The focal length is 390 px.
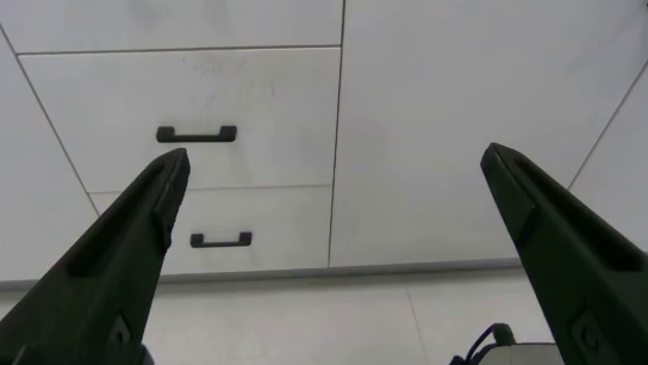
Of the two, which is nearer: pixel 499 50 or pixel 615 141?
pixel 499 50

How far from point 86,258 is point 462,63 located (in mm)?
479

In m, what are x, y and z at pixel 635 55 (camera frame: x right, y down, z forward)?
(0.390, -0.159, 0.499)

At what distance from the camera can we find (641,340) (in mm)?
71

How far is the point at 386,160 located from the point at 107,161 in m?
0.389

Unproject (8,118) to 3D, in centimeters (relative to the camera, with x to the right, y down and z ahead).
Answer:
(-39.8, -8.0, 47.5)

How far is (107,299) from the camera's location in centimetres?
7.6

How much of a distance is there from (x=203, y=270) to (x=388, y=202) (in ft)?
1.132

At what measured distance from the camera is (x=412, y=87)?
49.3cm

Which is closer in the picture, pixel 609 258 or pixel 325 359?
pixel 609 258

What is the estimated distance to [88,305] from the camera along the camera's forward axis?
0.072m

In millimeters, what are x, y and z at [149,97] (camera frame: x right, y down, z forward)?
(-215, -105, 471)

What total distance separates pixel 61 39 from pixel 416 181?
1.612 ft

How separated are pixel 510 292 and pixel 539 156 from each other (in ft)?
1.112

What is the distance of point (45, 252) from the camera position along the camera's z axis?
2.063ft

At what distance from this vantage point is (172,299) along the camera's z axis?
29.35 inches

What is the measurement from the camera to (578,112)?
0.546m

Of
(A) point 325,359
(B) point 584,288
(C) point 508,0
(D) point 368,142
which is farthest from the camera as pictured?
(A) point 325,359

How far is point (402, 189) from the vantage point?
1.977 feet

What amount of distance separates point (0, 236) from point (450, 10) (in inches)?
28.75

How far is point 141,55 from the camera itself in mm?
437

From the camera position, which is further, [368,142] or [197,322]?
[197,322]

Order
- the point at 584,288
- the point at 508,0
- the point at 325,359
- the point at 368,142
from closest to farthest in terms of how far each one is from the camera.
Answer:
1. the point at 584,288
2. the point at 508,0
3. the point at 368,142
4. the point at 325,359
